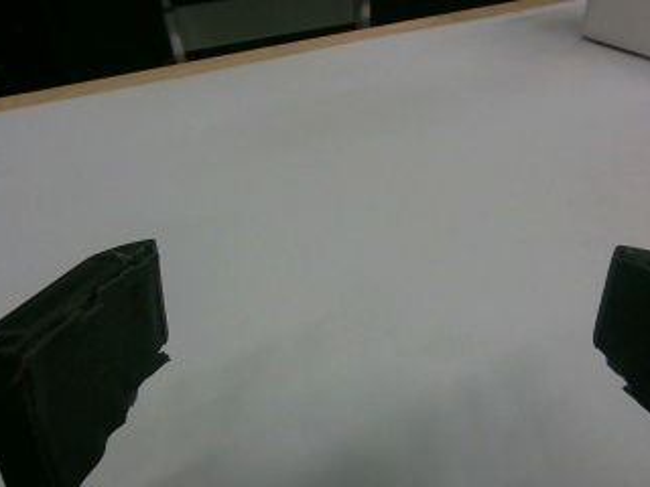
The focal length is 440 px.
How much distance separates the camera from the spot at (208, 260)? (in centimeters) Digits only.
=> 21.0
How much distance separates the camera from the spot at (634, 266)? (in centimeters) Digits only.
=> 7.8
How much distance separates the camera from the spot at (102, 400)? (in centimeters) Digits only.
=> 7.2
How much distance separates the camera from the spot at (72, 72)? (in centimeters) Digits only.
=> 156.9
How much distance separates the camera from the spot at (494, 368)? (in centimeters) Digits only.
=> 15.9
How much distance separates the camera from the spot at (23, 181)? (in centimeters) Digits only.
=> 26.9
